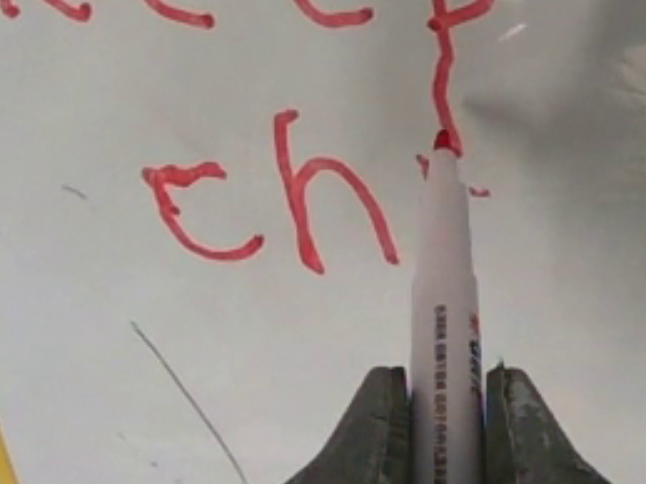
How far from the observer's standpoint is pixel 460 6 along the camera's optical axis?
19.3 cm

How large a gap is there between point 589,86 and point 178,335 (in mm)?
115

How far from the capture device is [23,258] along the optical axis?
256mm

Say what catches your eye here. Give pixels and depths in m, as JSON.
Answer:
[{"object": "slim white red-tipped marker pen", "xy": [442, 253], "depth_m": 0.158}]

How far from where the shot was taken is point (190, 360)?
0.259m

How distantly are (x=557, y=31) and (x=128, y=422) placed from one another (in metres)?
0.151

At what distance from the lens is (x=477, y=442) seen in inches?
4.77

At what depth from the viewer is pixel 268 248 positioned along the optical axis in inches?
9.24

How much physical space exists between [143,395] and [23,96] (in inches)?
3.17

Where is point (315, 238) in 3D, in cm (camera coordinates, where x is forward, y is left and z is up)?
(22.9, 0.1, 0.1)

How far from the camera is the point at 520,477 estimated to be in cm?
9.8

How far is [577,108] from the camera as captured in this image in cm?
19.7

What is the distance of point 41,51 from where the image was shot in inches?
8.76

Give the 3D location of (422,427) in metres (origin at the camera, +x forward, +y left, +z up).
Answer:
(0.123, -0.012, -0.021)

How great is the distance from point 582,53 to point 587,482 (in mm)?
112
